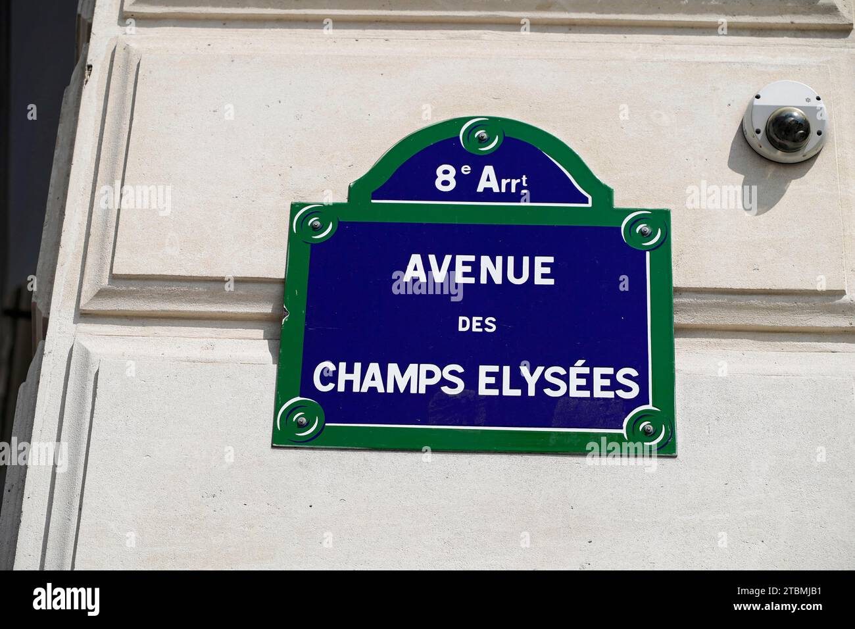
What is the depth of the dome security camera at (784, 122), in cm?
266.4
